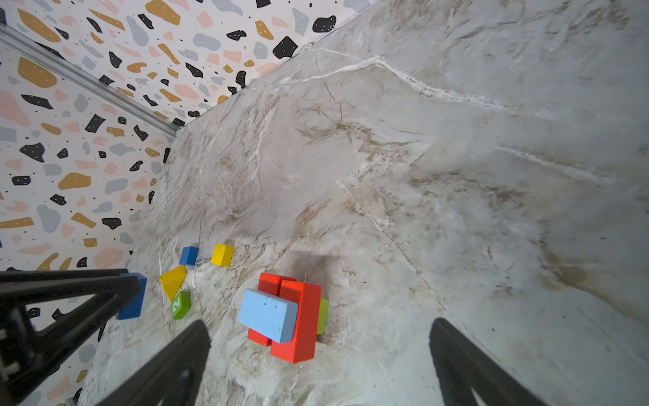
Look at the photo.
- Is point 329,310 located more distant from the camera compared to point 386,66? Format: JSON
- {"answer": false}
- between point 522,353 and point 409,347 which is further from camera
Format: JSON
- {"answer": "point 409,347"}
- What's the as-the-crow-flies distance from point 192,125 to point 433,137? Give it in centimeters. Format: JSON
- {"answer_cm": 69.0}
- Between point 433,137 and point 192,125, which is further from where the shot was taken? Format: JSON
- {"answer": "point 192,125"}
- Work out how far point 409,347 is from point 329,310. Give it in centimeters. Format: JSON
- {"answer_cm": 8.0}
